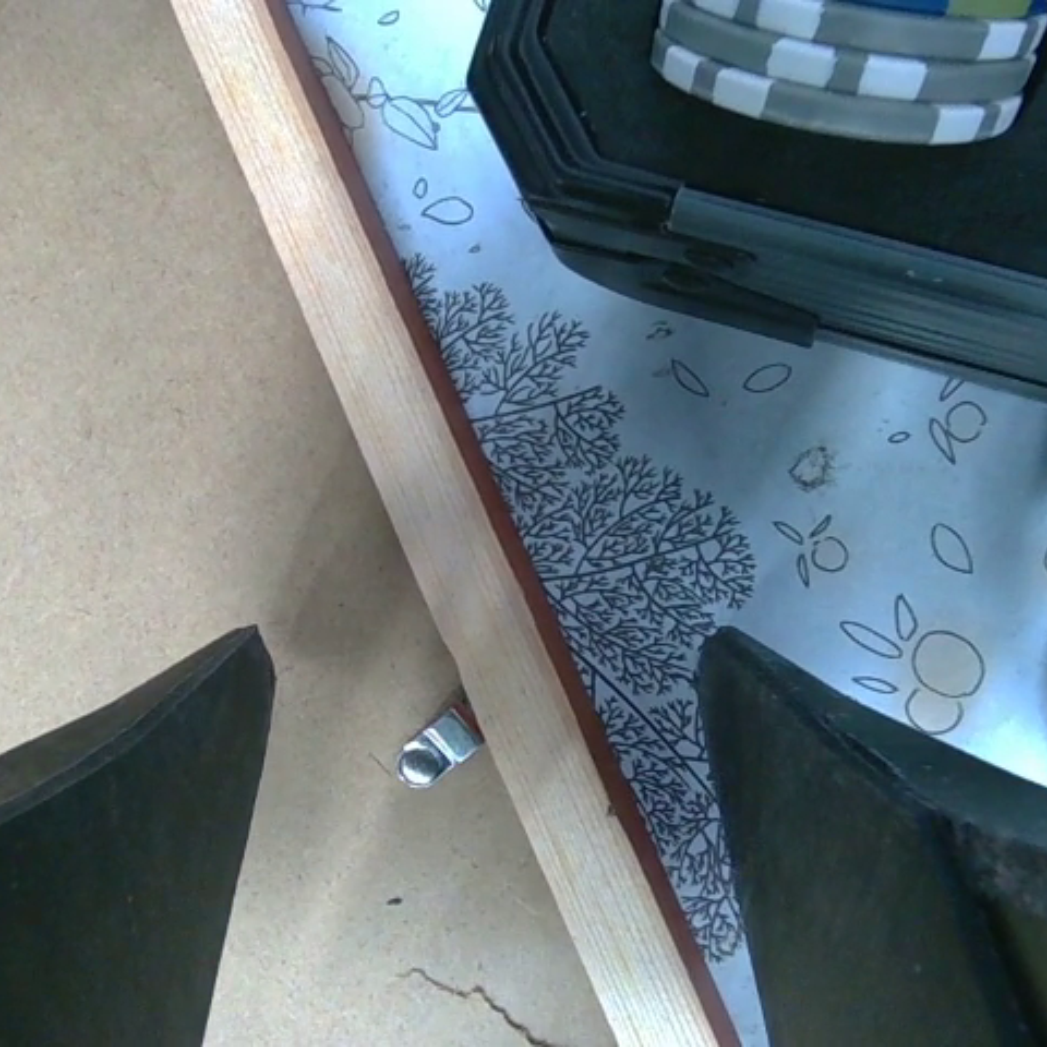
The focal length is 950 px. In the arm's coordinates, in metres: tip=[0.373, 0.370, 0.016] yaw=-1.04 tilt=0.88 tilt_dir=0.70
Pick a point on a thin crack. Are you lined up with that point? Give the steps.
Thin crack: pixel (467, 993)
Where the gripper would land if it went straight down: (481, 650)
Error right in the picture ≈ -0.004 m
Error up in the picture ≈ -0.058 m
Picture right, in the arm's axes = (cos(yaw), sin(yaw)) = (cos(-1.04), sin(-1.04)) = (0.506, -0.862)
Picture up, in the arm's axes = (-sin(yaw), cos(yaw)) = (0.862, 0.506)
Move = error right × picture right + error up × picture up = -0.004 × (0.506, -0.862) + (-0.058) × (0.862, 0.506) = (-0.052, -0.026) m
Target = tip + move = (0.373, 0.370) + (-0.052, -0.026) = (0.321, 0.344) m
Length of the move = √((-0.052)² + (-0.026)²) = 0.058 m
Lined up (within 0.02 m)? 0.058 ≥ 0.02, so no
